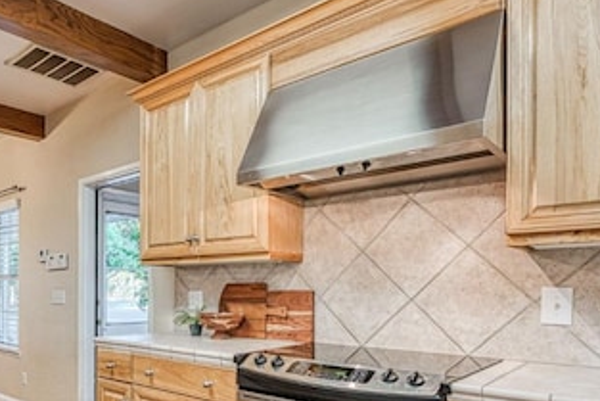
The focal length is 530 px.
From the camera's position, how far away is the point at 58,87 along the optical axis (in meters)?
4.02

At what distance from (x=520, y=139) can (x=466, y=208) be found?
46 centimetres

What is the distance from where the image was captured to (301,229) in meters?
2.67

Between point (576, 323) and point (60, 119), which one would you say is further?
point (60, 119)

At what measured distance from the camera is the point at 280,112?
231cm

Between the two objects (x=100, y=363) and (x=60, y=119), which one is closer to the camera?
(x=100, y=363)

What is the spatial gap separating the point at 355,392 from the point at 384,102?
39.6 inches

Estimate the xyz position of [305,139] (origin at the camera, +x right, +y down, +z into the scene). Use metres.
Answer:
(0.00, -0.23, 2.15)

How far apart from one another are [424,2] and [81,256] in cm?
307

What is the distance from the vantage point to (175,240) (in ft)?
8.94

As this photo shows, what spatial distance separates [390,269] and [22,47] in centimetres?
271

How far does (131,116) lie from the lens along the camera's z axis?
12.4ft

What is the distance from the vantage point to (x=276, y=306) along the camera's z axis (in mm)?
2710

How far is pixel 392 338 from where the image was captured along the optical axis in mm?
2339

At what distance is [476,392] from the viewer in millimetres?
1592

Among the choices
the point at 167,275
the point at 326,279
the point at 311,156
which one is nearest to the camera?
the point at 311,156

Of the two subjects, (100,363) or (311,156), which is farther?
(100,363)

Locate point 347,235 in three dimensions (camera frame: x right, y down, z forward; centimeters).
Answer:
(20, 17, 253)

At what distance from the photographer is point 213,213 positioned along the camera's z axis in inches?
101

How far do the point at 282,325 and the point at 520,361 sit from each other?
106 cm

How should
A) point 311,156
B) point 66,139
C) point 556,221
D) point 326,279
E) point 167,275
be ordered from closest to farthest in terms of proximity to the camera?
point 556,221 < point 311,156 < point 326,279 < point 167,275 < point 66,139

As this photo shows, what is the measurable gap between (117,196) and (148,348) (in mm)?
2967

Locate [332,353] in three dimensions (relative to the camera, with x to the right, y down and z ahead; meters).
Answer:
(0.12, 0.63, 2.20)
